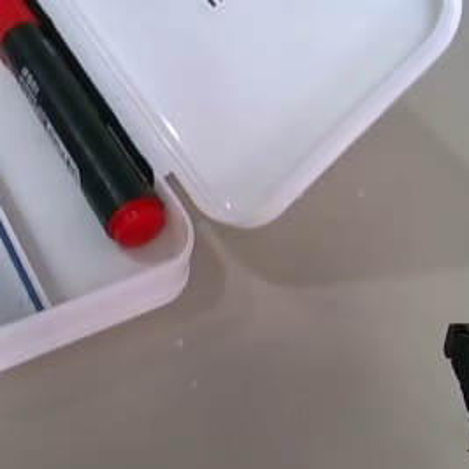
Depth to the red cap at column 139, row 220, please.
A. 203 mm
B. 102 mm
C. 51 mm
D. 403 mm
A
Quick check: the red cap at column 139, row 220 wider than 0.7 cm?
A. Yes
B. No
A
